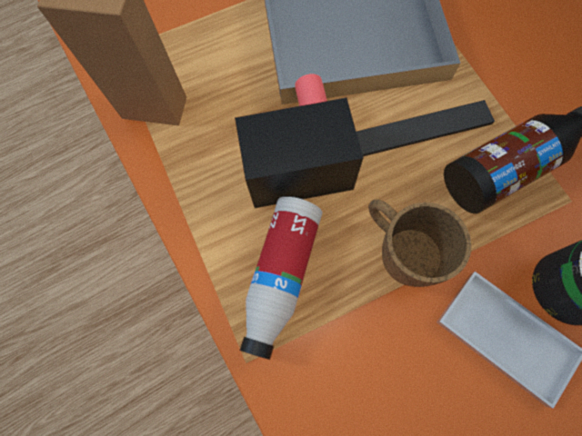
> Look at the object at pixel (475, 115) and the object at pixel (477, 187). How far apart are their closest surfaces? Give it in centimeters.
2.7
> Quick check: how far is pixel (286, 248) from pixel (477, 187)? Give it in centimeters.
19.3
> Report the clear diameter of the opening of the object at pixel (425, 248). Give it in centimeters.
6.7
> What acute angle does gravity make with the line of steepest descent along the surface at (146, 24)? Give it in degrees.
0
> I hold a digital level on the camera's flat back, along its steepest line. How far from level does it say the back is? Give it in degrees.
18
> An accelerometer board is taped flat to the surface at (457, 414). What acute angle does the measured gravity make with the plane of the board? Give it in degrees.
90
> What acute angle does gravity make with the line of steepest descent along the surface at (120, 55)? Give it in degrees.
0
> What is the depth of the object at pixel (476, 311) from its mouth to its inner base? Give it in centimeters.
0.9
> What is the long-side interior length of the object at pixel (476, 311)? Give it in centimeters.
11.7
